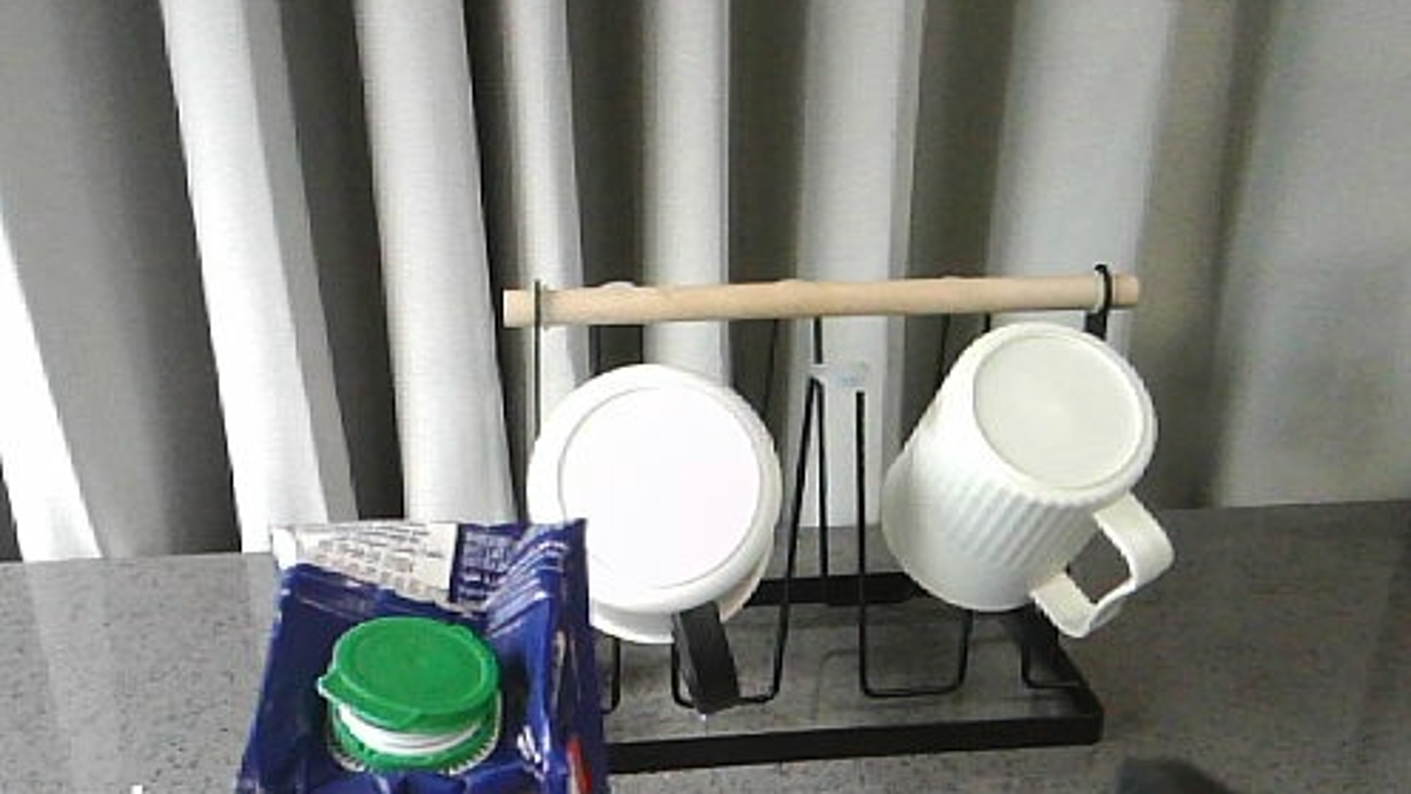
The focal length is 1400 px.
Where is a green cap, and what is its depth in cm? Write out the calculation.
Position in the image: (408, 684)
Endpoints: (322, 694), (496, 694)
Apparent size = 496 - 322 = 174 px
True size ≈ 3.0 cm
Distance = focal length · true size / apparent size = 1400 · 3.0 / 174 = 24.1 cm
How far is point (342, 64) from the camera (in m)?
0.655
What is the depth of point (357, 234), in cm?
68.8
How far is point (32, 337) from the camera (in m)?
0.645
